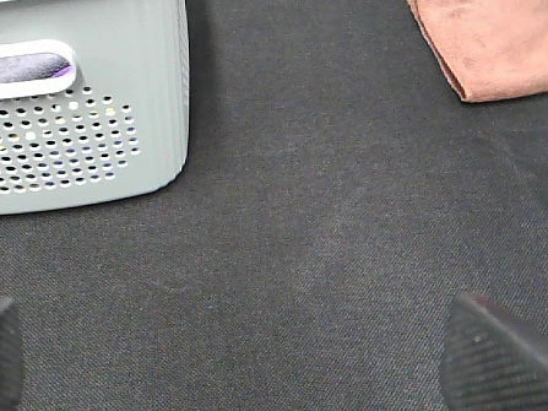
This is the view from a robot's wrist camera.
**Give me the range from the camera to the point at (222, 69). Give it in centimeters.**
52.2 cm.

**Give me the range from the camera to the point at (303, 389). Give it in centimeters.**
35.6 cm.

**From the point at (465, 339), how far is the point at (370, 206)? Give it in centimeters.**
32.6 cm.

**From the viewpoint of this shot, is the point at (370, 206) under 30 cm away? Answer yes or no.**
No.

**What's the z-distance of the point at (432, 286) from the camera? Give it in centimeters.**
39.9 cm.

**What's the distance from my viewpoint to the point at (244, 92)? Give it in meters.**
0.505 m.

